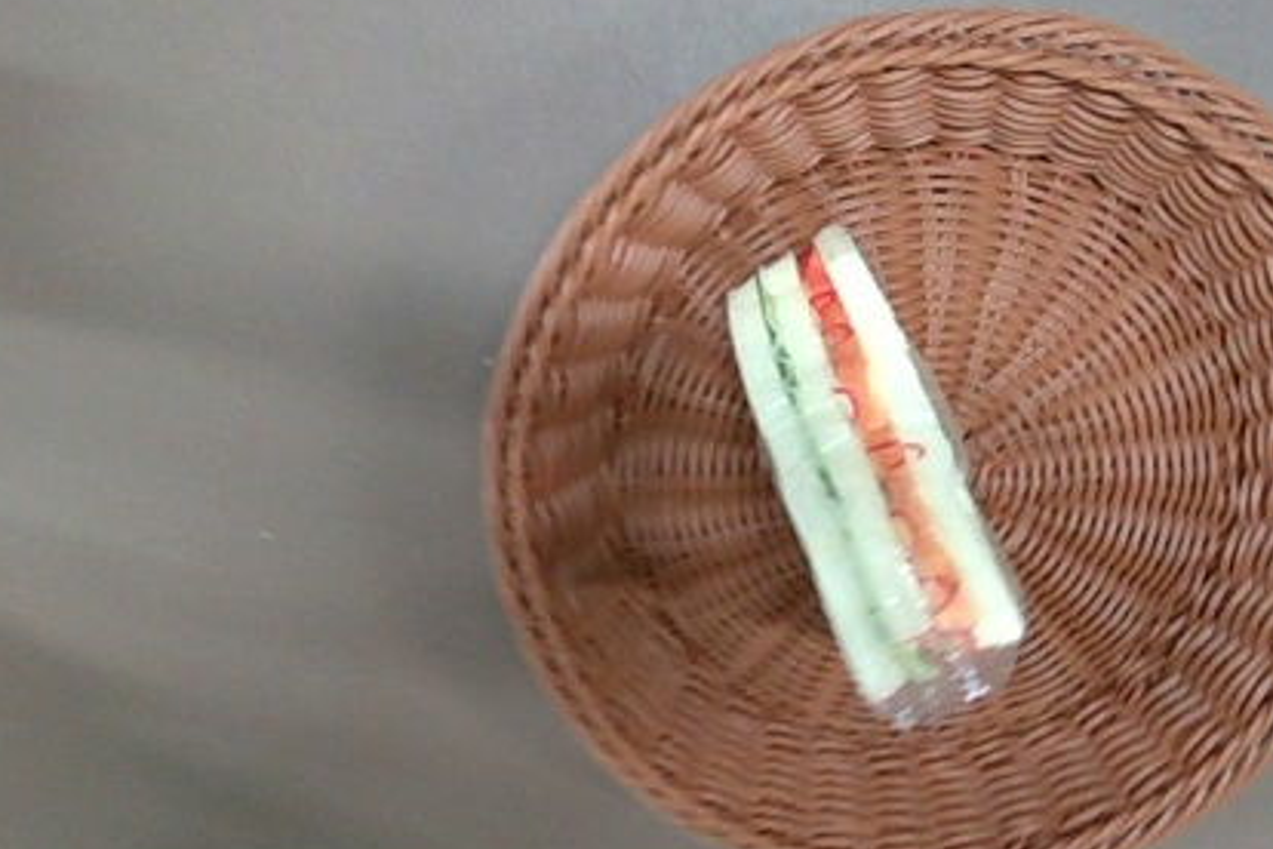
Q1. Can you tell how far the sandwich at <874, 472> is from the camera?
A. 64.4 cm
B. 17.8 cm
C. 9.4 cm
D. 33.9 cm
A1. D. 33.9 cm

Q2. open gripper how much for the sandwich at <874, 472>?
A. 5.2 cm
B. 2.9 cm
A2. A. 5.2 cm

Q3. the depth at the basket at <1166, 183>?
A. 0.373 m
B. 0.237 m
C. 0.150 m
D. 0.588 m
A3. A. 0.373 m

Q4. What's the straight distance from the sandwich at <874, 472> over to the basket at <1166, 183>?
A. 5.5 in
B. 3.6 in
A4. A. 5.5 in

